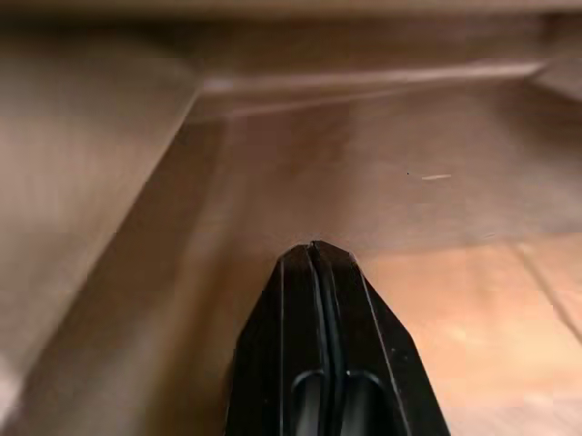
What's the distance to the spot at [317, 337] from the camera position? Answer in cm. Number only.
6.2
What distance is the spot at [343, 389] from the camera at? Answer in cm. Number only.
5.8
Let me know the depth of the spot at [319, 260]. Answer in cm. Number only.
7.9
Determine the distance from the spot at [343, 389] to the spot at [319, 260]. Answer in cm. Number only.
2.8
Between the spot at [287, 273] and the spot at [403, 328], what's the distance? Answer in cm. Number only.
2.5
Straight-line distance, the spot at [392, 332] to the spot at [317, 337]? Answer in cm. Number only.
1.5
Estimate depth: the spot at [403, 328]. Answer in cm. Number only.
7.0
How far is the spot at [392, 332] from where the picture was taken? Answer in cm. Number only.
6.6
